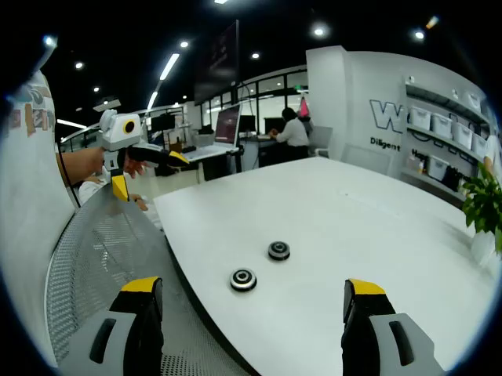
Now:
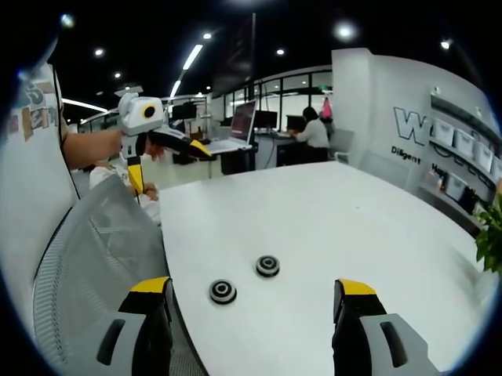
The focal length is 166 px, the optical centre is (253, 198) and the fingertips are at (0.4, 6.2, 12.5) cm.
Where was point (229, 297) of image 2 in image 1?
[250, 283]
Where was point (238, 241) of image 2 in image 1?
[245, 233]
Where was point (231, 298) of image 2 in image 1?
[253, 285]
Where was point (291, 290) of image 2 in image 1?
[304, 270]
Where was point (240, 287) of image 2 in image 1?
[258, 273]
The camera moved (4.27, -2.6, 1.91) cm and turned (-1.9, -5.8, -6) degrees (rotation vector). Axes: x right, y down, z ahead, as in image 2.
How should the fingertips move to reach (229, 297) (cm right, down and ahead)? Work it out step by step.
Match in image 1: (250, 283)
Lens distortion: too large to triangulate
Estimated depth: about 21.8 cm
Right of the camera: about -3.6 cm
Down from the camera: about 15.0 cm
From the fingertips = (right, down, depth) - fingertips = (-3.6, 15.0, 21.8) - (0.4, 6.2, 12.5) = (-4.0, 8.8, 9.3) cm
Between the fingers? no
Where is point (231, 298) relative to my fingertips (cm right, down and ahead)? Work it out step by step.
Match in image 1: (253, 285)
Lens distortion: too large to triangulate
Estimated depth: about 22.2 cm
Right of the camera: about -3.3 cm
Down from the camera: about 15.5 cm
From the fingertips = (right, down, depth) - fingertips = (-3.3, 15.5, 22.2) - (0.4, 6.2, 12.5) = (-3.7, 9.3, 9.7) cm
Between the fingers? no
